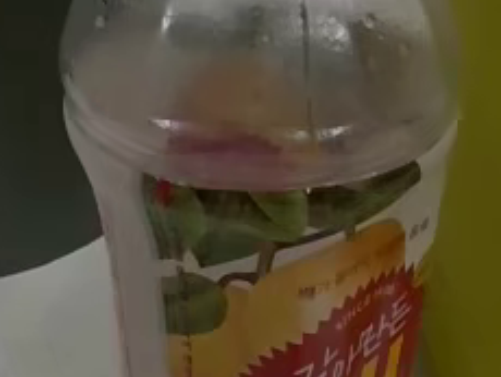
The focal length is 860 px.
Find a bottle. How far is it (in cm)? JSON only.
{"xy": [260, 81], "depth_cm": 11.9}
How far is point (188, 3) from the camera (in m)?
0.119
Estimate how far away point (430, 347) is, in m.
0.282
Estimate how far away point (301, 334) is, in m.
0.145
